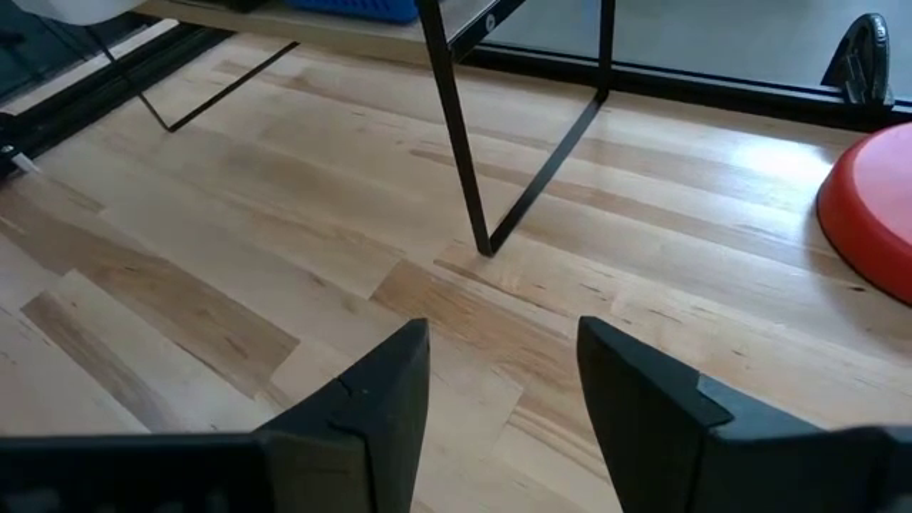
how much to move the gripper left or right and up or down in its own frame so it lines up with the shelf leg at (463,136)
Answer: In the gripper's own frame, pointing the fingers straight at the shelf leg at (463,136) calls for a shift of 12 mm to the left and 31 mm up.
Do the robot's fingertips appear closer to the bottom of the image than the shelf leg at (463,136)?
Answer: Yes.
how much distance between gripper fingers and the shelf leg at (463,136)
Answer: The gap between the jaw tips and the shelf leg at (463,136) is about 150 mm.
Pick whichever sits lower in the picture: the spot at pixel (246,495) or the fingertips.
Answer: The spot at pixel (246,495) is lower in the picture.
